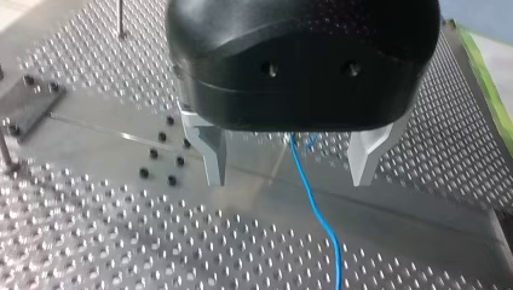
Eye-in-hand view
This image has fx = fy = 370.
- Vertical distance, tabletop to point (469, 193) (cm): 0
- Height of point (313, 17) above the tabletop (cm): 30
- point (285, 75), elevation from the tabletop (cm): 28
